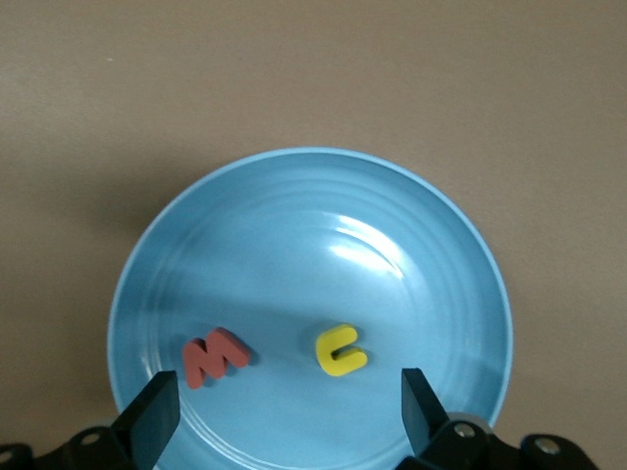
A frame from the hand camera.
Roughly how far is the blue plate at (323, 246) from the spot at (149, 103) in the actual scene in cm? 11.7 cm
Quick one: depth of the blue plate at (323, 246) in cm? 20.1 cm
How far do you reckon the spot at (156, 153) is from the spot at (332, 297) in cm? 12.0 cm
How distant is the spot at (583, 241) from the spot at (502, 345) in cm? 8.2 cm
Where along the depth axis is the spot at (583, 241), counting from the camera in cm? 21.1 cm
